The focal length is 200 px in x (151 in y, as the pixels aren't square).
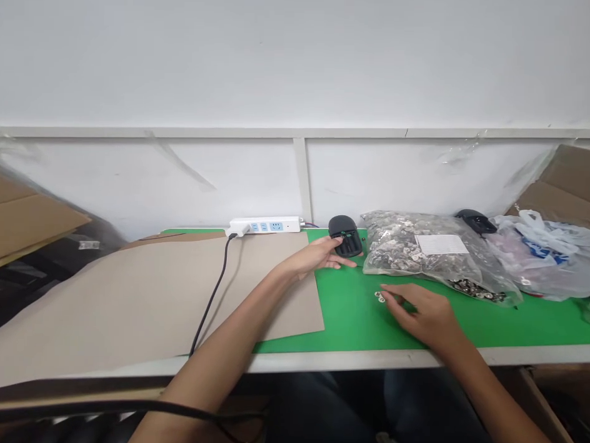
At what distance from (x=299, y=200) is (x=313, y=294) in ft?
0.998

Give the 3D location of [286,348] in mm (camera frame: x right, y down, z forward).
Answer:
(-10, 263, 318)

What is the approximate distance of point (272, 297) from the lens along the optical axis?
1.079ft

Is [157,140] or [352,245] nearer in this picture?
[352,245]

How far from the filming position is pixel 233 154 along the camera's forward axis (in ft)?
1.553

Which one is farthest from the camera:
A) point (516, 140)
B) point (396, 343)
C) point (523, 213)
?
point (523, 213)

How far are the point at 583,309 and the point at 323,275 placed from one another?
1.683ft

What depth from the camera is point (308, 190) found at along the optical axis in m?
0.510

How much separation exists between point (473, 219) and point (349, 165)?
0.388 meters

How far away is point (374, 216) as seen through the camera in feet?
1.697

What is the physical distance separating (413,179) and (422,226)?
0.554 feet

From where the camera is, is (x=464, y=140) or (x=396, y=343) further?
(x=464, y=140)

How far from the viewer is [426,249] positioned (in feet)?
1.202

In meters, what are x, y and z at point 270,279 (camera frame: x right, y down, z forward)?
(-0.035, 0.124, 0.331)

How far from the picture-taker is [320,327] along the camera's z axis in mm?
336

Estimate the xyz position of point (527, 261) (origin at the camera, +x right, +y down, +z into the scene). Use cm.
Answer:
(46.7, 10.9, 30.9)

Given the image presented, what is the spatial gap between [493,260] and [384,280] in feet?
0.809

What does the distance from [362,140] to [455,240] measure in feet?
1.147

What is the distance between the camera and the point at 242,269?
0.487m

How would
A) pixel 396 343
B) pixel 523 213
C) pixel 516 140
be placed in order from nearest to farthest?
1. pixel 396 343
2. pixel 516 140
3. pixel 523 213

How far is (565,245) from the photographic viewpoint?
30.8 centimetres

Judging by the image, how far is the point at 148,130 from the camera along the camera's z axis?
0.458 metres

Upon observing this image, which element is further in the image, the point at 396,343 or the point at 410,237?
the point at 410,237
